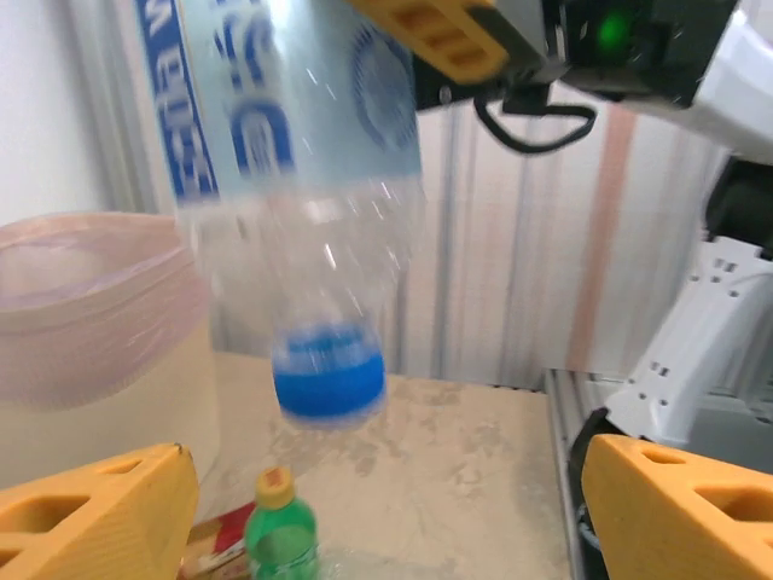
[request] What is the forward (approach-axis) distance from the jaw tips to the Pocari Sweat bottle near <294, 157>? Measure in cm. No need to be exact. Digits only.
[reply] 3
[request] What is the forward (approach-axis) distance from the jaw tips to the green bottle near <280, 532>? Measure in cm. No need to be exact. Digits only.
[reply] 19
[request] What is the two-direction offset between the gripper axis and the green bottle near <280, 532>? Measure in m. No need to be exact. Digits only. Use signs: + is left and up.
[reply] (+0.08, -0.28)
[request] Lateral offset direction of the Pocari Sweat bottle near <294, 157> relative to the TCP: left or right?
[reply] left
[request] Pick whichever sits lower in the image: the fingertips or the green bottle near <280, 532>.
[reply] the green bottle near <280, 532>
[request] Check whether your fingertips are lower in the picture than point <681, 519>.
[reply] no
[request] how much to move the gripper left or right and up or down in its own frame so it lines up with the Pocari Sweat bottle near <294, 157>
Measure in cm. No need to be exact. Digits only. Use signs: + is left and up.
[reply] (+2, +5)
